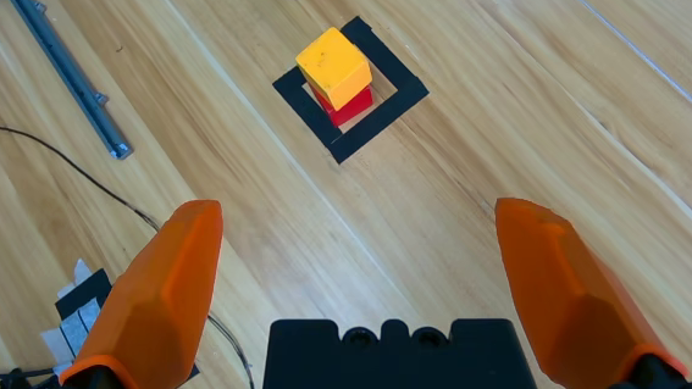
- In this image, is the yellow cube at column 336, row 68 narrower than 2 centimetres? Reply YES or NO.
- NO
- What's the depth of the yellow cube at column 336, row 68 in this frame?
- It's roughly 35.4 centimetres from the lens.
